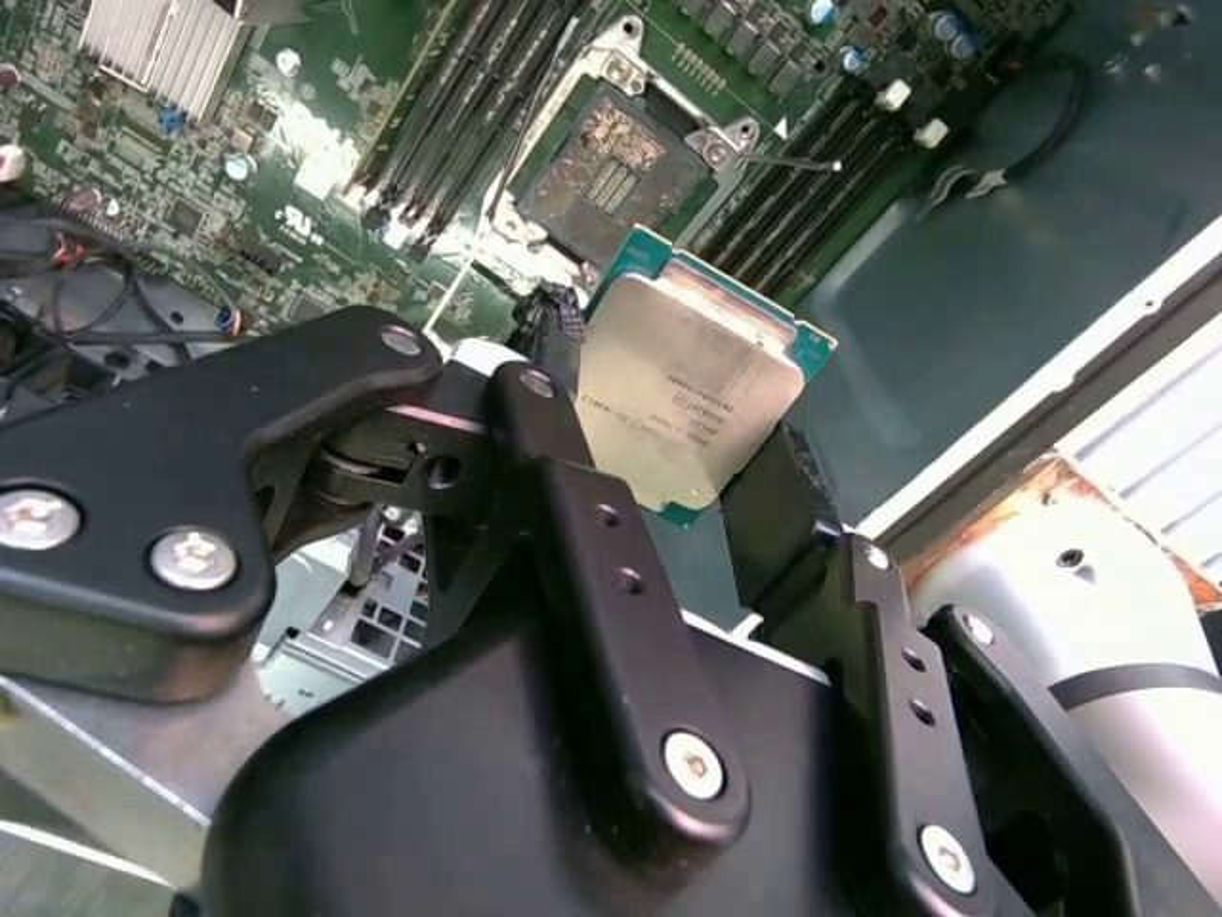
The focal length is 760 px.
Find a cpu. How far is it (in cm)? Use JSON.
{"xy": [705, 383], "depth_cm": 14.8}
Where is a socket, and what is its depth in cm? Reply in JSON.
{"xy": [596, 170], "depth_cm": 29.0}
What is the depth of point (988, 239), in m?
0.237
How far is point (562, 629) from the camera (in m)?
0.077
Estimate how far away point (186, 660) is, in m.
0.061
